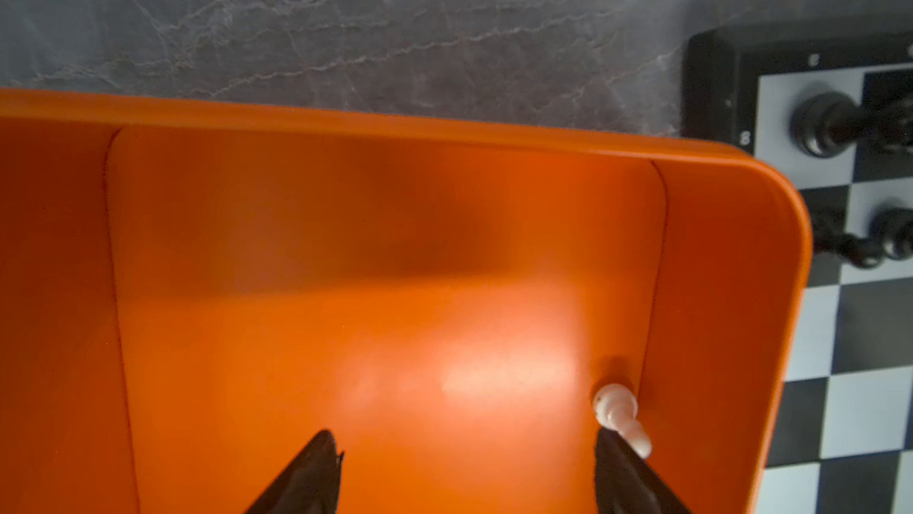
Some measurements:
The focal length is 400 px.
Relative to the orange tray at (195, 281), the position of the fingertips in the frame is lower.
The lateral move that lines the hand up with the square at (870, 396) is 14 centimetres right.
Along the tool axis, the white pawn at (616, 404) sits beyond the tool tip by 3 centimetres.
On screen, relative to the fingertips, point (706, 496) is lower.
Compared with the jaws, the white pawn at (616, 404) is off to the right.
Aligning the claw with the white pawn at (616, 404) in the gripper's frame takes 5 centimetres right and 3 centimetres down.
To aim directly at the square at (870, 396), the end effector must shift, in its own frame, down.
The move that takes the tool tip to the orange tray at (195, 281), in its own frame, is 9 centimetres left, 1 centimetre up and 5 centimetres forward.
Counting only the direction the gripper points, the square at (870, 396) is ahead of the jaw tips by 4 centimetres.
